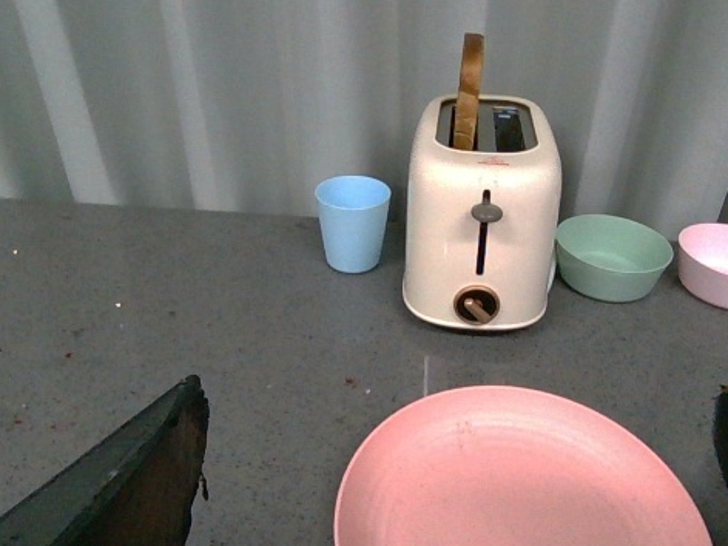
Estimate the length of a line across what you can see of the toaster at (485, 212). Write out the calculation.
Actual span ≈ 12.6 cm
Edges: (408, 209), (557, 216)
Span in the image = √((557 - 408)² + (216 - 209)²) = 149 px
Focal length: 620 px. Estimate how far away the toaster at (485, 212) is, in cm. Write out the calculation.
Distance from the camera = focal length · actual span / span in the image = 620 · 12.6 / 149 = 52.4 cm
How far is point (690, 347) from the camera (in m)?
0.569
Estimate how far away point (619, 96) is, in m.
0.649
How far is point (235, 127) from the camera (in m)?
0.728
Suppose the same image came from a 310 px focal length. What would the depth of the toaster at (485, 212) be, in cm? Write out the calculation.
Distance from the camera = focal length · actual span / span in the image = 310 · 12.6 / 149 = 26.2 cm
